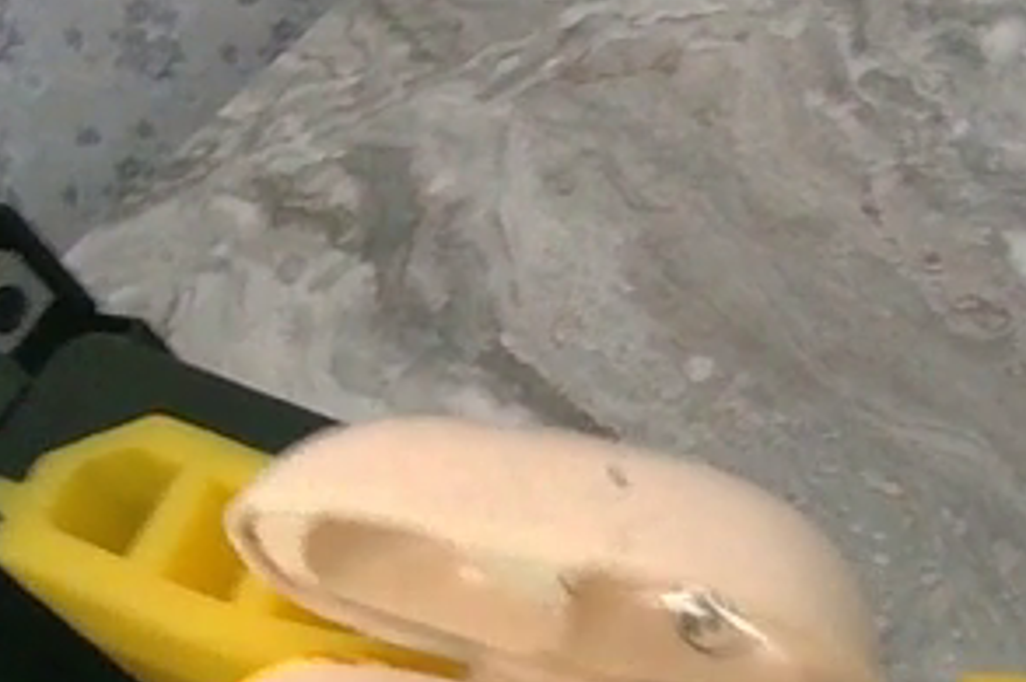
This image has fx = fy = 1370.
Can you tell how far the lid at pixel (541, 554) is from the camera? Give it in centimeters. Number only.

9.8

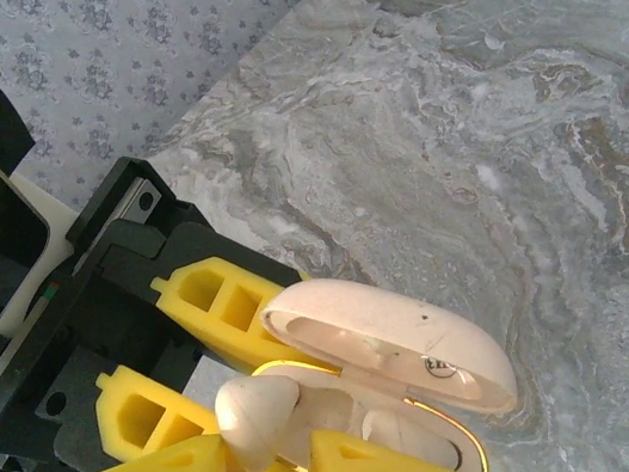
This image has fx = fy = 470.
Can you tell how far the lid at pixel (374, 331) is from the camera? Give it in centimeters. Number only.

9.0

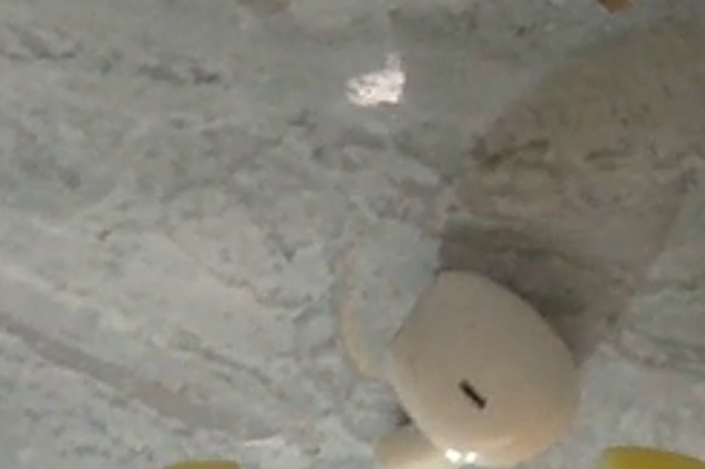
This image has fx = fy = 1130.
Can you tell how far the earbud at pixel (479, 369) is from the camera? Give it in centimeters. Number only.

10.1

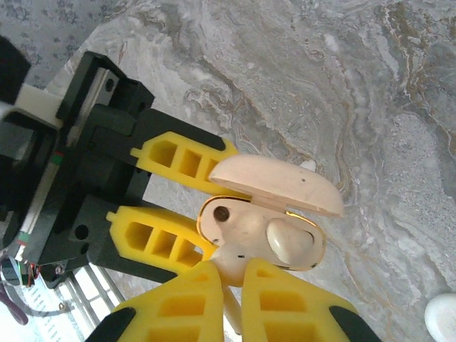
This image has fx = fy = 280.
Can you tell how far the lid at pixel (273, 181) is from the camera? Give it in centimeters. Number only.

9.8

